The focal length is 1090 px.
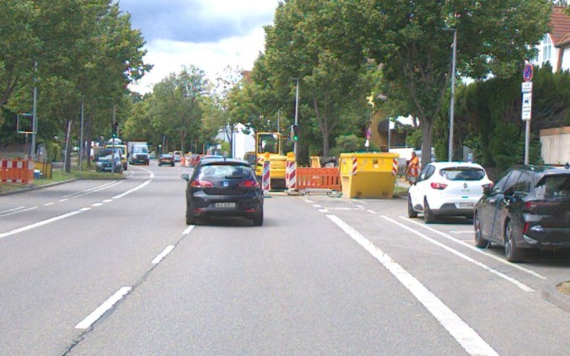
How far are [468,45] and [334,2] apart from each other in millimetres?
5886

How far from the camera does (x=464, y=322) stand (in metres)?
10.3

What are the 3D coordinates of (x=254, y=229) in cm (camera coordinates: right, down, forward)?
(-66, 105, 2364)

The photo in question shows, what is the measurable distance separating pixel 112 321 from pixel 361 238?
11364 mm

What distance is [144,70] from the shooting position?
63.9m

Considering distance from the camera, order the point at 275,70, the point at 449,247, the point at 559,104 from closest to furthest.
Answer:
the point at 449,247 < the point at 559,104 < the point at 275,70

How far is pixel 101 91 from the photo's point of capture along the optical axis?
67147 mm

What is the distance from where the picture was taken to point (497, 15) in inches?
1661

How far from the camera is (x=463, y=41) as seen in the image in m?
41.6

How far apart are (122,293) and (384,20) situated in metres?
29.4

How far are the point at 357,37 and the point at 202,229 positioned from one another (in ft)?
62.0

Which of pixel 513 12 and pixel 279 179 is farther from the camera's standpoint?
pixel 279 179

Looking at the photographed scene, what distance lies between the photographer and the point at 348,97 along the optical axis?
2836 inches

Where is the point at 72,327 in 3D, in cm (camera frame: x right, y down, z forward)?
(-190, 128, 985)

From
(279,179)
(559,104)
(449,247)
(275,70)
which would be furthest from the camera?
(275,70)

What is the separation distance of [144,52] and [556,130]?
3136 centimetres

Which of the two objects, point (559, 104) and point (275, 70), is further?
point (275, 70)

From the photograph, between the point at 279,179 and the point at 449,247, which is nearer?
the point at 449,247

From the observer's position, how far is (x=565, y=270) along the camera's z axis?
15.4 meters

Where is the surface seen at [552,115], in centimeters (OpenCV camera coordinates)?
(1068, -239, 4342)

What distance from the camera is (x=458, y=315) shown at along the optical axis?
1088 cm

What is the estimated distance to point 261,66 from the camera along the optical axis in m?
73.4

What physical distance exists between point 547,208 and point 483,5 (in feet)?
85.9
